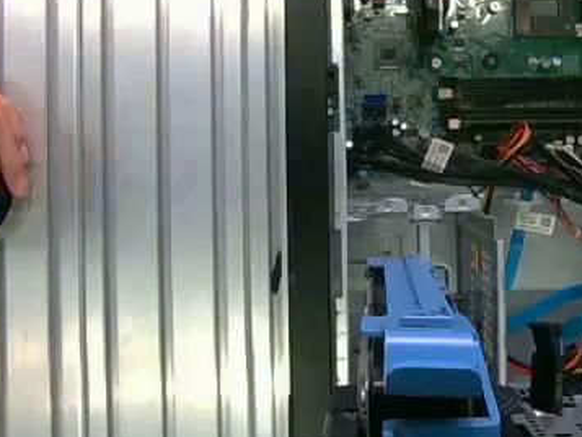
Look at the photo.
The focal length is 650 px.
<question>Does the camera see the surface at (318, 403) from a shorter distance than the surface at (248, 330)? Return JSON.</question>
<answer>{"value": true}</answer>
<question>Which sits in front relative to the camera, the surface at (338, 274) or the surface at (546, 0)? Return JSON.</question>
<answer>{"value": "surface at (338, 274)"}</answer>
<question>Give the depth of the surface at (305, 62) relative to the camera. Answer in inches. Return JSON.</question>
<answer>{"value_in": 11.4}</answer>
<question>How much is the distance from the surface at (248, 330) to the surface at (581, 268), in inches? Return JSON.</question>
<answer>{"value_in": 9.6}</answer>
